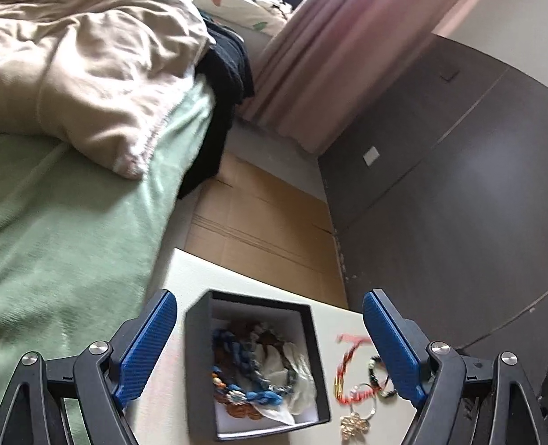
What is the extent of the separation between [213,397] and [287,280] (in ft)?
2.751

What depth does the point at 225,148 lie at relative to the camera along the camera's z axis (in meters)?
1.271

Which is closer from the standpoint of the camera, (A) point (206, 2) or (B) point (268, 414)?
(B) point (268, 414)

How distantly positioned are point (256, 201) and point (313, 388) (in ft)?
3.223

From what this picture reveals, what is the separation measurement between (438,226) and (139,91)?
95.3 centimetres

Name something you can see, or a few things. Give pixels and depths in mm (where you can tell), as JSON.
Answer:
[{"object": "black box", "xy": [200, 357], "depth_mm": 175}, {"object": "red cord bracelet", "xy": [347, 370]}, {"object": "bed", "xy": [25, 220]}, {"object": "white table", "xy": [161, 409], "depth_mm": 162}]

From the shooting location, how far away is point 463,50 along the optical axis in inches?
35.03

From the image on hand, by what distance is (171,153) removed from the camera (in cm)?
36.5

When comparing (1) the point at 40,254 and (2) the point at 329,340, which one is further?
(2) the point at 329,340

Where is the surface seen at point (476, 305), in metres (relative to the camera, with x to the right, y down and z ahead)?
(0.593, 0.245, 0.599)

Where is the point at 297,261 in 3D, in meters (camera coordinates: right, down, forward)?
(0.093, 0.156, 1.063)

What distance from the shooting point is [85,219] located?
0.220m

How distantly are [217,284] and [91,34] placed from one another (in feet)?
1.392

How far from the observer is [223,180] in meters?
1.115

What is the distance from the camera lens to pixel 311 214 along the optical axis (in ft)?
4.399

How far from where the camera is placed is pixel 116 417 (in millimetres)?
44

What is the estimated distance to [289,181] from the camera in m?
1.413

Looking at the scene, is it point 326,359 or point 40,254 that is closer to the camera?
point 40,254
